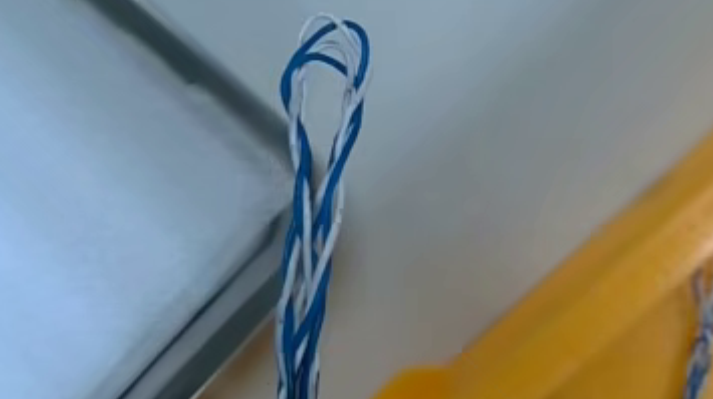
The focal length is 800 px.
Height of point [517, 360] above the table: 6.4 cm
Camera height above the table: 26.9 cm
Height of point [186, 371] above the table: 2.6 cm
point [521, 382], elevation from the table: 6.4 cm
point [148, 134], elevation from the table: 0.0 cm
